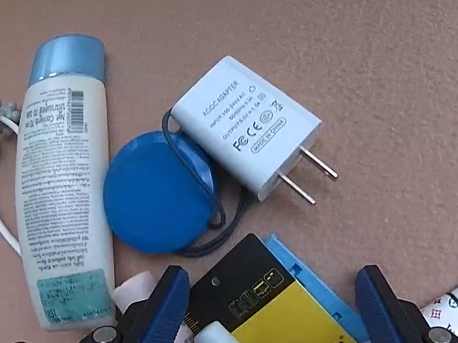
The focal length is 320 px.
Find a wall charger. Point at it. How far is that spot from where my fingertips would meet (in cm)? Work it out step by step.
Where the fingertips would meet: pixel (274, 277), depth ≈ 12.9 cm
Wall charger: pixel (237, 114), depth ≈ 11.3 cm
Forward = object depth − fingertip depth = 11.3 − 12.9 = -1.6 cm
Right of the fingertips ≈ -1.4 cm
Down from the fingertips ≈ -6.3 cm
Straight-line distance = √(forward² + right² + down²) = √((-1.6)² + (-1.4)² + (-6.3)²) = 6.6 cm
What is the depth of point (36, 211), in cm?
11.7
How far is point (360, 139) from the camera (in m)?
0.13
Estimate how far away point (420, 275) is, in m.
0.12
